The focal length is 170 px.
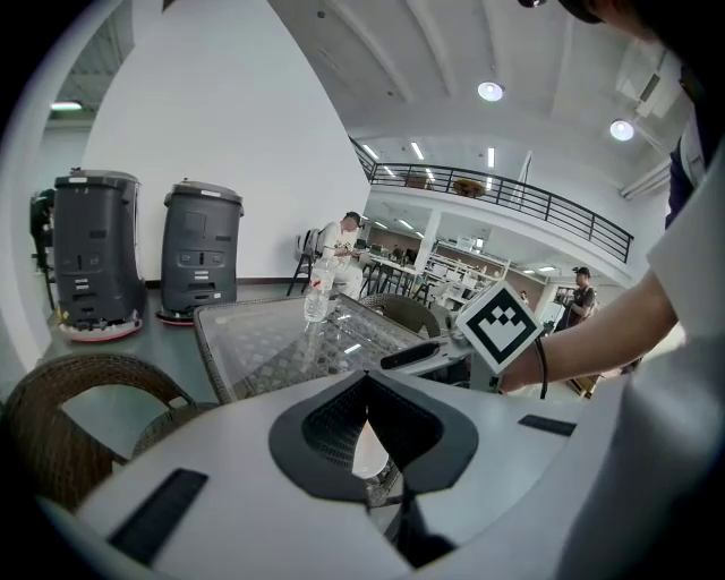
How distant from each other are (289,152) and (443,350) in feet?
7.877

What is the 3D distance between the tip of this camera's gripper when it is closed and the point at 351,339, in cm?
41.1

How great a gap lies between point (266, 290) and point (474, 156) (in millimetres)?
7143

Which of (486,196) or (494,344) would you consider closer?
(494,344)

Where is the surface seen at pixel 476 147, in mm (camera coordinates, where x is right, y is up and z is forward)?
(3583, 4491, 3912)

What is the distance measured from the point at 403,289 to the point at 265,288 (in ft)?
6.578

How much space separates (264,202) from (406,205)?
165.14 inches

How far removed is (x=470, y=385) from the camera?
0.487ft

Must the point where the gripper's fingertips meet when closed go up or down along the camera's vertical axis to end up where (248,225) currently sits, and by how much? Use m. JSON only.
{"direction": "up", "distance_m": 0.774}

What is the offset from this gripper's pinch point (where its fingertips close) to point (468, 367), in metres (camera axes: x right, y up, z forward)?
(0.102, -0.030, 0.044)

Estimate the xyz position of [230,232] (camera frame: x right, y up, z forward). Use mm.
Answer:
(-970, 410, 1031)

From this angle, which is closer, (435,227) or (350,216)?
(350,216)

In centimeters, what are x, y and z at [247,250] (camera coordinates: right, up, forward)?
(-138.4, 45.3, 179.0)

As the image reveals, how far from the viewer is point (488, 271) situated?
3672 mm

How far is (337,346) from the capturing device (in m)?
0.451

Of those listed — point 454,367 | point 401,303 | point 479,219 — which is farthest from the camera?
point 479,219

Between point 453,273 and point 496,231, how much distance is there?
1.631m

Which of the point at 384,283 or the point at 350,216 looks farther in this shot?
the point at 384,283

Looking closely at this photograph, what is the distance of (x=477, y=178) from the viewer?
3.633 m

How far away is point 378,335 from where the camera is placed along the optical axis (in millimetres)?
577

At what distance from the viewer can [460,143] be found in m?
4.047

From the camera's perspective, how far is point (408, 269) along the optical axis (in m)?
2.333

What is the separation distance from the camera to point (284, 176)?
1.716 meters

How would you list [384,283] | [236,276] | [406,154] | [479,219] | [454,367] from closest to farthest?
1. [454,367]
2. [236,276]
3. [384,283]
4. [479,219]
5. [406,154]

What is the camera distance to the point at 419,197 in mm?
3969

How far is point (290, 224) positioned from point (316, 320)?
202.7 cm

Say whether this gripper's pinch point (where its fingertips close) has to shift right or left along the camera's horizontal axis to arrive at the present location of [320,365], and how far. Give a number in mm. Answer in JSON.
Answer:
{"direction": "left", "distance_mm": 106}
